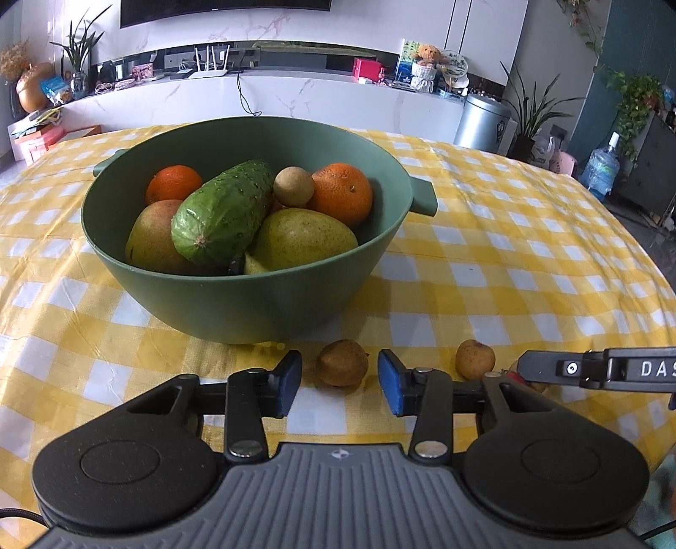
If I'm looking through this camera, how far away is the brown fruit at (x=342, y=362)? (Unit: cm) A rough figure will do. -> 16cm
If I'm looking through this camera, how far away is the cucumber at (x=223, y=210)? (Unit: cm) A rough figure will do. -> 11cm
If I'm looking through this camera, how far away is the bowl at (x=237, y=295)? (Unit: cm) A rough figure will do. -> 11cm
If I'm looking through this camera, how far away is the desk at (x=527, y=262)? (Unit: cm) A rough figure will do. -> 28cm
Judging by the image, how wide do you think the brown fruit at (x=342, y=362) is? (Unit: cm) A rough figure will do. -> 3cm
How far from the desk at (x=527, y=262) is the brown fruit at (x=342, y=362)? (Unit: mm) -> 234mm
